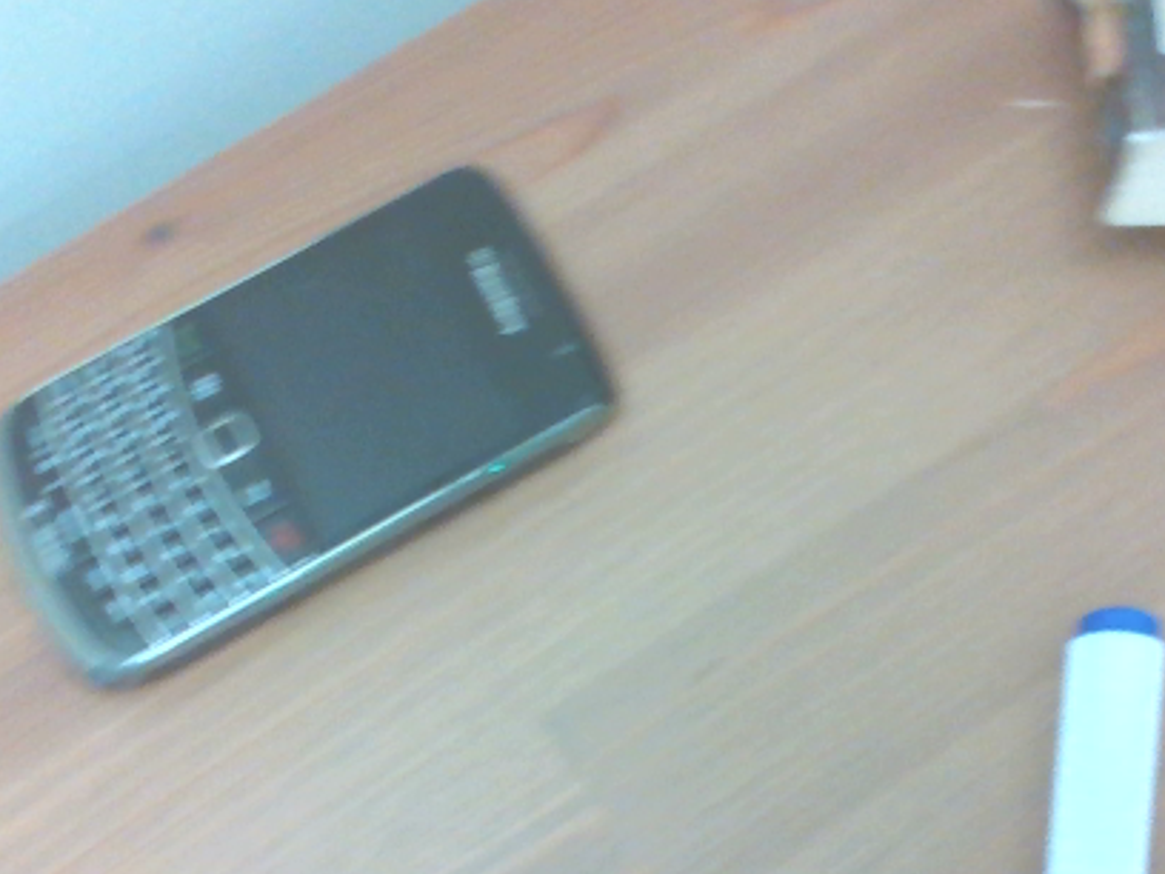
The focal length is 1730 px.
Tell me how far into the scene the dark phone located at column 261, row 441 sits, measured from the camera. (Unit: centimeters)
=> Around 29.7 cm.
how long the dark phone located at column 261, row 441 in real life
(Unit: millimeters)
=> 104 mm.
